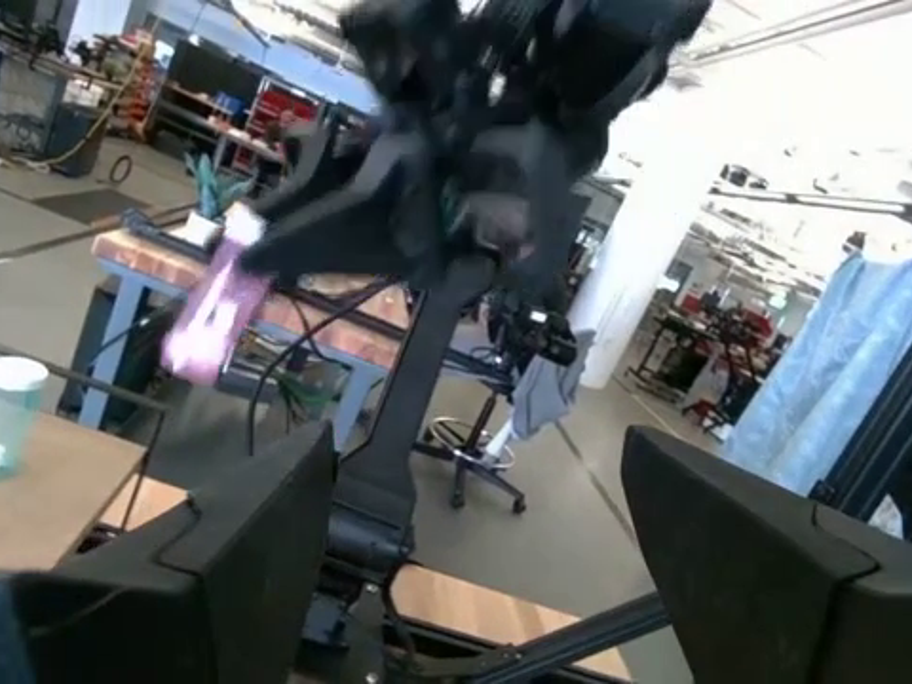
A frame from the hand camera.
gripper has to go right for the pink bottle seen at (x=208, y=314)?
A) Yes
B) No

B)

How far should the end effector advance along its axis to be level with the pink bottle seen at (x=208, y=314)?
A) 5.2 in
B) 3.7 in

A)

